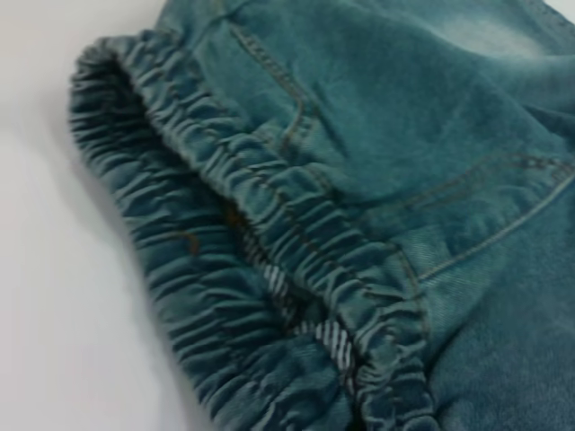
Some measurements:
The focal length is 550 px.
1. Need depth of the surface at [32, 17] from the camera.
28 cm.
